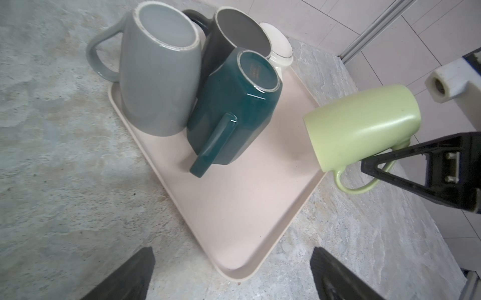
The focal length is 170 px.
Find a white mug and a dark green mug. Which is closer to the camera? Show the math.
White mug: at (281, 58), depth ≈ 25.3 cm
Dark green mug: at (239, 94), depth ≈ 14.5 cm
Depths: 14.5 < 25.3
Closer to the camera: dark green mug
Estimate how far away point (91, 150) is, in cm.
17.4
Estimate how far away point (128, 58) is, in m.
0.141
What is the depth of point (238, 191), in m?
0.227
